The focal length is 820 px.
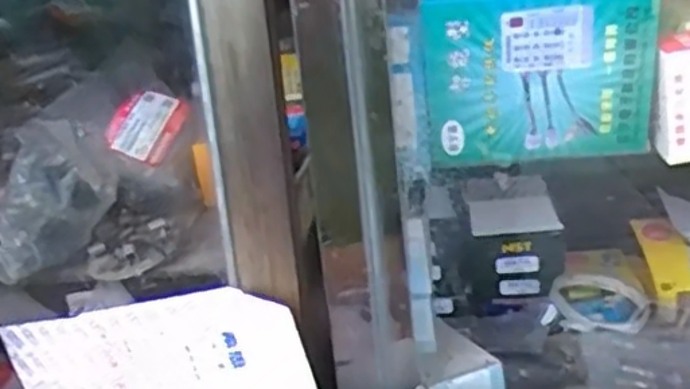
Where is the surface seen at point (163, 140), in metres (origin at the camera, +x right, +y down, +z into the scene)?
(-0.148, -0.044, 0.683)

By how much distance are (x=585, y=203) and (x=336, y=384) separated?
1.15m

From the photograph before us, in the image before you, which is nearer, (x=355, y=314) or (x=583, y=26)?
(x=583, y=26)

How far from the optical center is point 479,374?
0.55 m

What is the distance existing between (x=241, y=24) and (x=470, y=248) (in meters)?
0.46

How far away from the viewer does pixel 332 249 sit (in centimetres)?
50.2

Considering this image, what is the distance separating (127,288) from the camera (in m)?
0.57

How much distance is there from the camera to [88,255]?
1.879ft

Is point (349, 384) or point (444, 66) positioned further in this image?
point (349, 384)

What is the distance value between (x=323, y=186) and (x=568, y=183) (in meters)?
1.13

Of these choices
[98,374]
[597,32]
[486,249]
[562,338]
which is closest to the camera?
[597,32]

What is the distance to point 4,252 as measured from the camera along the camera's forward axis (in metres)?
0.55

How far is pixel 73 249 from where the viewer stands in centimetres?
57.7

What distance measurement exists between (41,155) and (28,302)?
0.385 feet

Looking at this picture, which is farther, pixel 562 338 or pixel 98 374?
pixel 562 338

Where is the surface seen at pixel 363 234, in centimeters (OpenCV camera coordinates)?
(1.2, 2.4, 50.0)

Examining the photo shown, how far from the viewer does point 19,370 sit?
0.56m

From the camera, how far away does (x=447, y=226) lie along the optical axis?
0.84 m

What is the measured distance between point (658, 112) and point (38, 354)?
0.42 metres

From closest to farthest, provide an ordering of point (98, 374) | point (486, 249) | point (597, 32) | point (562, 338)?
point (597, 32) < point (98, 374) < point (562, 338) < point (486, 249)

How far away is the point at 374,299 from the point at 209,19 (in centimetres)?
20.0

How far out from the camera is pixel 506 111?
50.5 centimetres

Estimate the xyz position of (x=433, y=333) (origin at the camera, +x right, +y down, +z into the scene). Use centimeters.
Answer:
(6.3, 9.8, 58.3)
